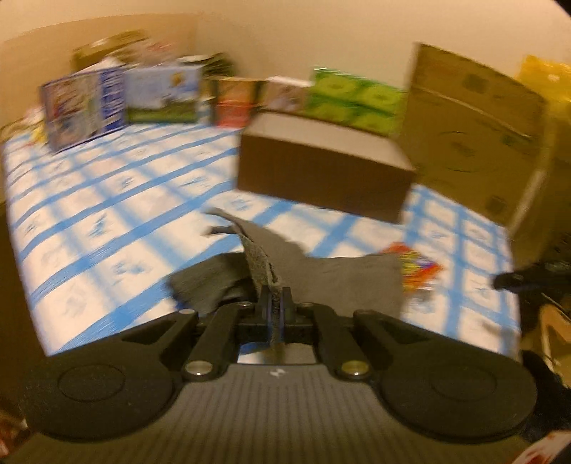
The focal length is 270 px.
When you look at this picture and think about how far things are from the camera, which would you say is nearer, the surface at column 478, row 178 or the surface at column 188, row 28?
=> the surface at column 478, row 178
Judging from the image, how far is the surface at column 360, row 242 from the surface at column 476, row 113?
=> 0.488 meters
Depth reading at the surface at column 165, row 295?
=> 0.297 meters
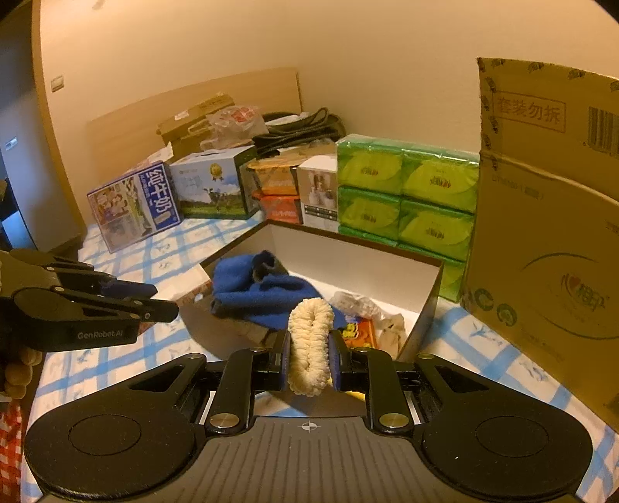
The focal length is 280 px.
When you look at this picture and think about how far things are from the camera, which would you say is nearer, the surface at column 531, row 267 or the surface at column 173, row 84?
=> the surface at column 531, row 267
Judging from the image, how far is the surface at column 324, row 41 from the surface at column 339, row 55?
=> 0.162 meters
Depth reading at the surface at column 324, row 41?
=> 1.200 meters
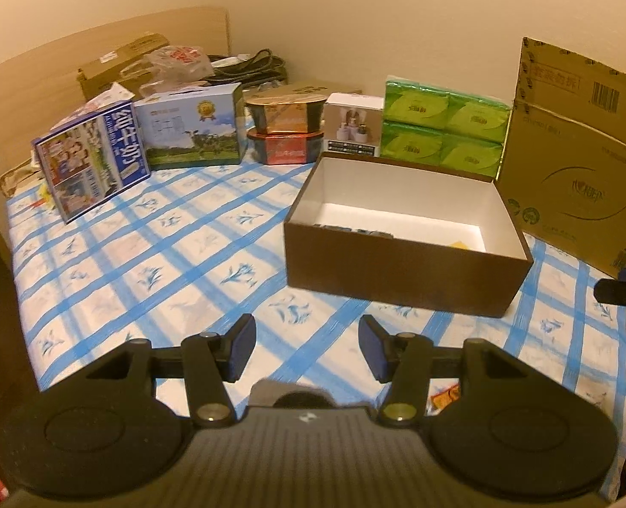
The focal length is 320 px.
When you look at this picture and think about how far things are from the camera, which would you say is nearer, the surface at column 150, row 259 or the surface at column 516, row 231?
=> the surface at column 516, row 231
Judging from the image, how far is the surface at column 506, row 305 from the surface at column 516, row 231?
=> 0.111 meters
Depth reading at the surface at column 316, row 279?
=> 0.456 meters
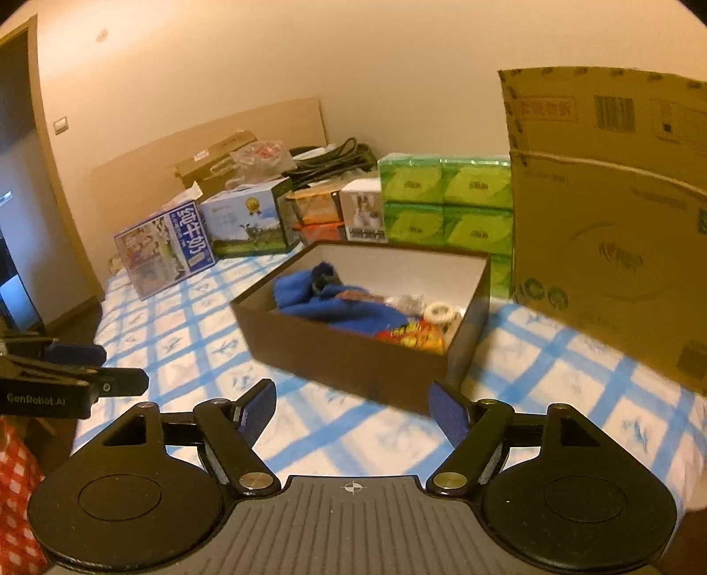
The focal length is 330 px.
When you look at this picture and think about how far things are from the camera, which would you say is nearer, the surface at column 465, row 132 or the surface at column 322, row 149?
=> the surface at column 465, row 132
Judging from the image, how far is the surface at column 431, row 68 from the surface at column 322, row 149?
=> 0.707 meters
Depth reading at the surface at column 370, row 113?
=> 1.416 meters
